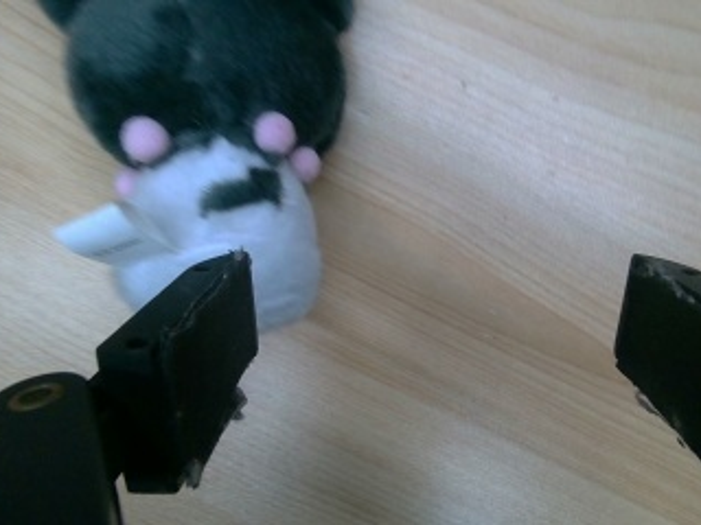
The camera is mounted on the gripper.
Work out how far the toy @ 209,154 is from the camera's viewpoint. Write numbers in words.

twelve centimetres

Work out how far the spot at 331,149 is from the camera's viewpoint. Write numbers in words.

sixteen centimetres

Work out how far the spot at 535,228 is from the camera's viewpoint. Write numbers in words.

sixteen centimetres

